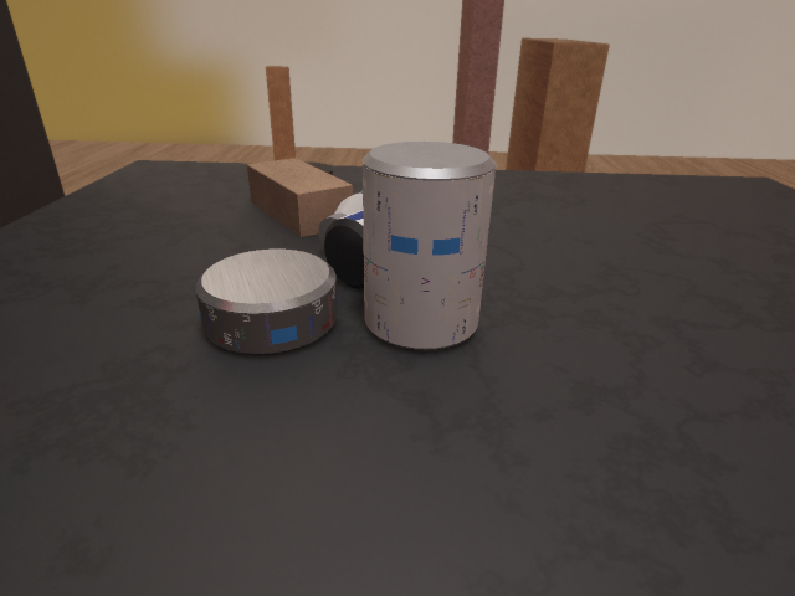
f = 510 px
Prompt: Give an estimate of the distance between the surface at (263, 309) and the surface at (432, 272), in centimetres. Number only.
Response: 9.5

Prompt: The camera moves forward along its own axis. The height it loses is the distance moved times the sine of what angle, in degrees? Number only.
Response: 29

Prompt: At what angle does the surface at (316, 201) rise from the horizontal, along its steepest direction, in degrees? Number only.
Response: 90

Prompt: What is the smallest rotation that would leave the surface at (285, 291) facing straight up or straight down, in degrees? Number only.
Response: 0

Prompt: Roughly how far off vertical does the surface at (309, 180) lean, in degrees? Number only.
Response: 90

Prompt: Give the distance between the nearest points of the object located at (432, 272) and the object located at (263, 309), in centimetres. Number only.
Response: 1.8

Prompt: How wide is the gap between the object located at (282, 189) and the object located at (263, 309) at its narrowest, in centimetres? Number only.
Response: 10.2

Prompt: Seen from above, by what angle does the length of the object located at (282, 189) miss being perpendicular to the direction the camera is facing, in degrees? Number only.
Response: 55

